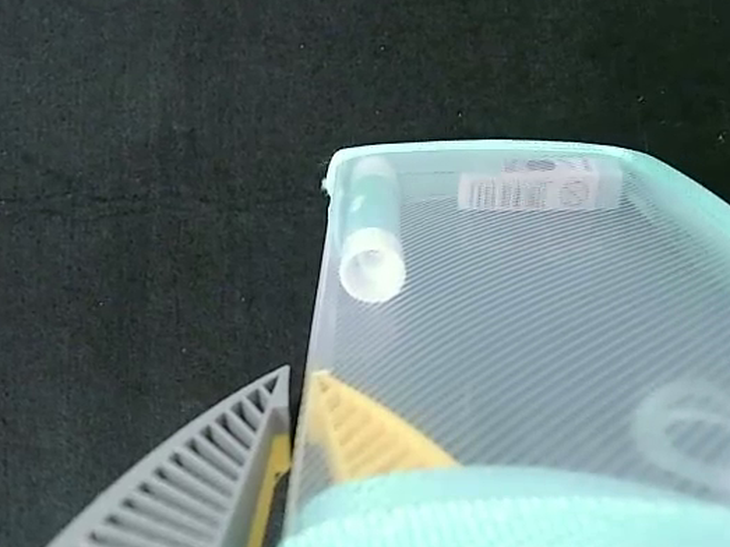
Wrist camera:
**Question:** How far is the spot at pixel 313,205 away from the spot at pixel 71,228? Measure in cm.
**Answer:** 9.4 cm

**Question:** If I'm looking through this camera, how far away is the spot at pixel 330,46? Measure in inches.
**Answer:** 9.3 in

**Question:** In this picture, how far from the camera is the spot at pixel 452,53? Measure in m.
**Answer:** 0.238 m

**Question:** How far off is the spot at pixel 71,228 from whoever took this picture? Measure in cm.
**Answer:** 24.0 cm

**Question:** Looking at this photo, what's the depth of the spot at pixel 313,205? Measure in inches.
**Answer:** 9.5 in

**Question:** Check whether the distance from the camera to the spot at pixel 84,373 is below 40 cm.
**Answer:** yes

